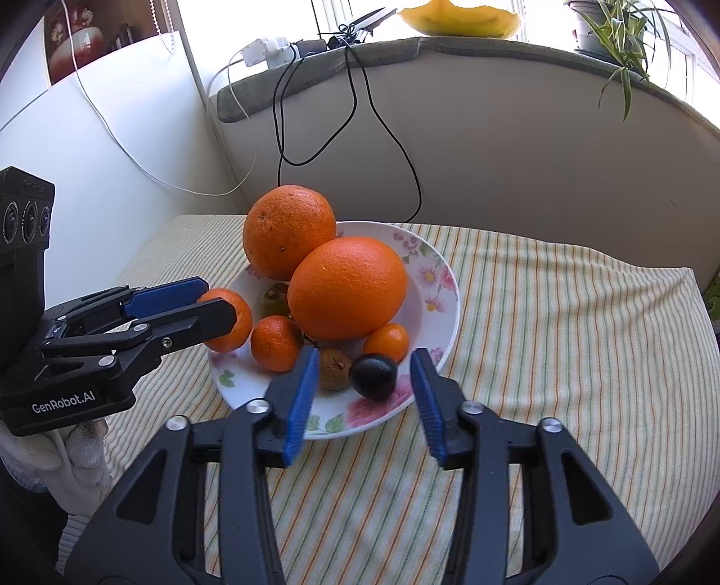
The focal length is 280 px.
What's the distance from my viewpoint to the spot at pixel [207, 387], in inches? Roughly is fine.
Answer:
Approx. 7in.
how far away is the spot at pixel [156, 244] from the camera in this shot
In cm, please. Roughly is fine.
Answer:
Approx. 38cm.
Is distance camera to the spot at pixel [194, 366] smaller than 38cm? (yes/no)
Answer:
Yes.
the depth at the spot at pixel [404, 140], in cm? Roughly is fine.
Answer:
Approx. 38cm.
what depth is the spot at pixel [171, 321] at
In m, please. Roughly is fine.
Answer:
Approx. 0.10m.
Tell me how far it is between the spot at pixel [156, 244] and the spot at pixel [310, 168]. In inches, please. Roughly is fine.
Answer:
Approx. 12in.
